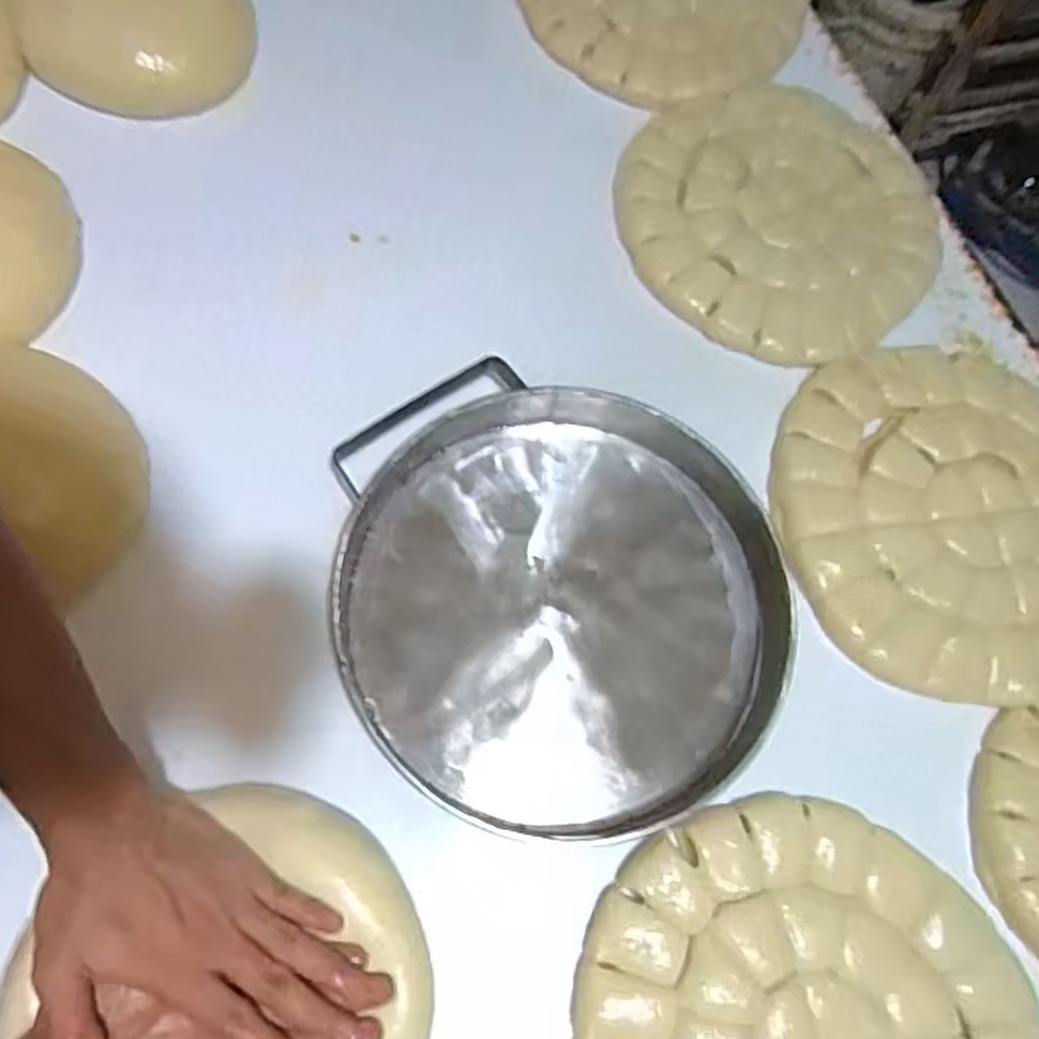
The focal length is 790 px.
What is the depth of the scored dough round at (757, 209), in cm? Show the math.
Edges: (615, 223), (940, 223)
True size ~ 29.4 cm
Apparent size = 940 - 615 = 325 px
Depth = focal length * true size / apparent size = 790 * 29.4 / 325 = 71.5 cm
